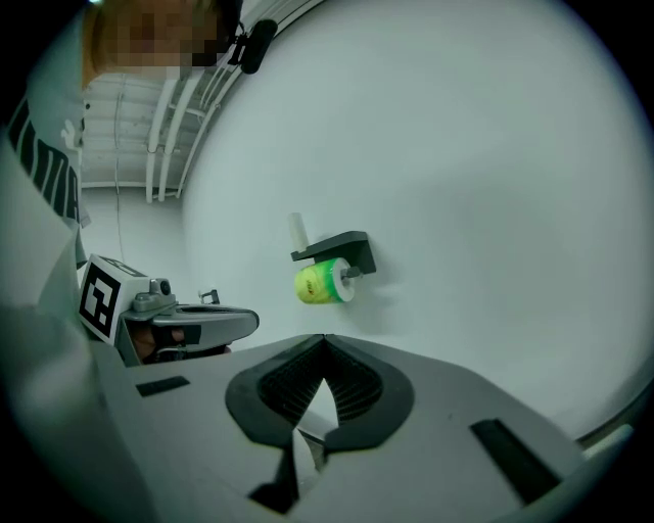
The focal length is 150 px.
### Depth to the point at 370,295, please. Answer in cm. No need to be exact.
37 centimeters

### What's the camera's distance to the point at 277,284? Answer in cm. No need to be exact.
55 centimeters

### Which is more close to camera, the point at 282,294 or the point at 449,308?
the point at 449,308

